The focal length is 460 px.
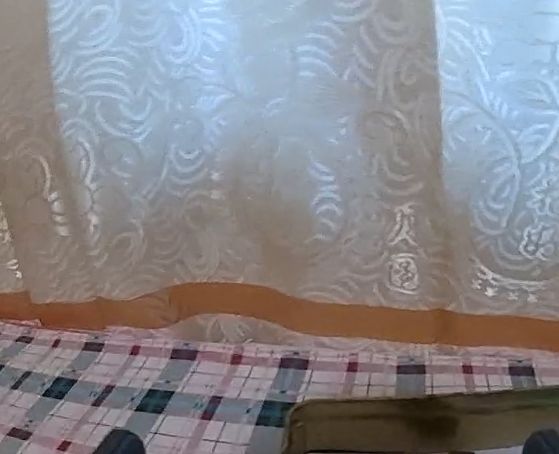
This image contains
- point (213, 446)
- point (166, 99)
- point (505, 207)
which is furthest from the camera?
point (166, 99)

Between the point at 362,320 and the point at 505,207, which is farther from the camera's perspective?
the point at 362,320

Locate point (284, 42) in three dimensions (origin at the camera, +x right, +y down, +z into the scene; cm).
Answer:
(0.1, -12.2, 28.2)

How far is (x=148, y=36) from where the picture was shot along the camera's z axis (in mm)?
300

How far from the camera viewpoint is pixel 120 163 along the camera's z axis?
12.74 inches

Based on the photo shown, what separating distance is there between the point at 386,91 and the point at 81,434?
287mm

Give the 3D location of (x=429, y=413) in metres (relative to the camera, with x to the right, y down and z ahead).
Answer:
(0.076, 0.094, 0.208)

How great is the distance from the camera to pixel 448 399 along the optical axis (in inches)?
8.14

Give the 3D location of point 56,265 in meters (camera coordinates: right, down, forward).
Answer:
(-0.195, 0.026, 0.362)

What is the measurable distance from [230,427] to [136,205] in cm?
18.0

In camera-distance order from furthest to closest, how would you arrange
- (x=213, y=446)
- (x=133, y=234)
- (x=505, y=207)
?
(x=133, y=234) > (x=505, y=207) > (x=213, y=446)

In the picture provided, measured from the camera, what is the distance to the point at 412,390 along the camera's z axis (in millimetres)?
283

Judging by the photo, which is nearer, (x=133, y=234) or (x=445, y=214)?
(x=445, y=214)

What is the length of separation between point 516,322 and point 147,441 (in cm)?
27.7

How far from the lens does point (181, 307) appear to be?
37.3 cm

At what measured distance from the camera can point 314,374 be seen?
1.008 ft

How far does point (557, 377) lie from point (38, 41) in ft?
1.516

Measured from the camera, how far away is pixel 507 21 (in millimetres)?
237

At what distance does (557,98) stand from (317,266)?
8.06 inches

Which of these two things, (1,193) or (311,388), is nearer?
(311,388)

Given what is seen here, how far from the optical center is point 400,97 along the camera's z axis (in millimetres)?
259

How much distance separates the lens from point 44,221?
34.9cm

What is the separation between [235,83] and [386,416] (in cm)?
24.2
